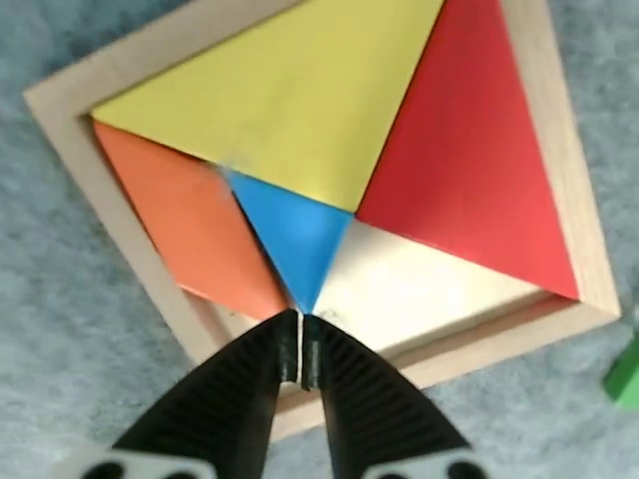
Input: From where this photo was taken, how far away is the square wooden tray @ (556, 131)?
[A] 6.0 centimeters
[B] 11.1 centimeters
[C] 37.4 centimeters
[D] 20.3 centimeters
Output: B
Input: How far away from the viewer does the yellow triangle @ (291, 100) sit?
[A] 10.6 centimeters
[B] 5.4 centimeters
Output: A
Input: 8 centimeters: is point (620, 181) farther than that from the camera?
[A] Yes
[B] No
Output: A
Input: Distance of point (74, 437) from the lens?
[A] 10.0 centimeters
[B] 15.5 centimeters
Output: B
Input: Which object has the greater depth, point (388, 349) or point (526, 153)?
[A] point (526, 153)
[B] point (388, 349)
Output: B
Input: Work out which of point (505, 351) and point (283, 184) is closer to the camera.
[A] point (505, 351)
[B] point (283, 184)
Output: B
Input: From this vantage point, how far off is point (28, 284)?
[A] 6.6 centimeters
[B] 19.1 centimeters
[C] 9.4 centimeters
[D] 13.4 centimeters
Output: D
